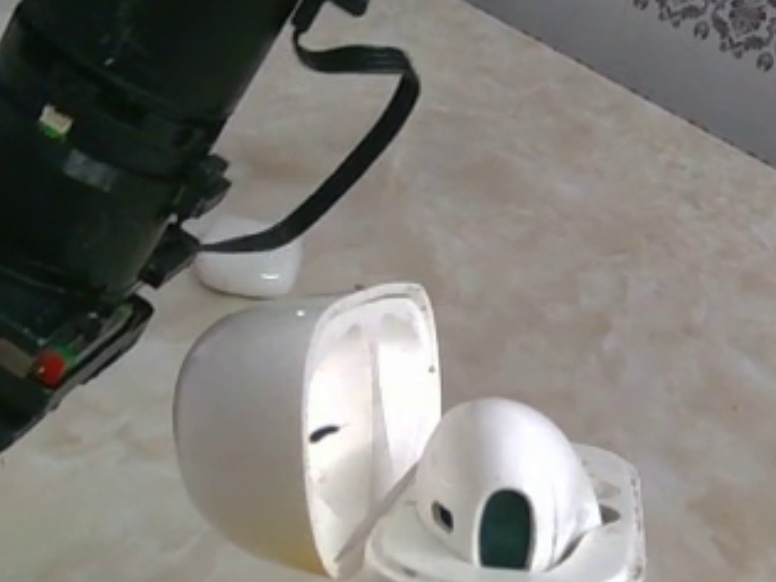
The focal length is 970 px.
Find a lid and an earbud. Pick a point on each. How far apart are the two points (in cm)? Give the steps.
Lid: at (309, 400), depth ≈ 7.6 cm
Earbud: at (506, 491), depth ≈ 6.5 cm
Difference across the image ≈ 1.6 cm
Depth difference = 7.6 − 6.5 = 1.1 cm
Total distance = √(difference across the image² + depth difference²) = √(1.6² + 1.1²) = 1.9 cm
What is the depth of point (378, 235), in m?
0.51
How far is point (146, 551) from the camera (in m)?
0.32
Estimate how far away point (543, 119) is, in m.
0.68
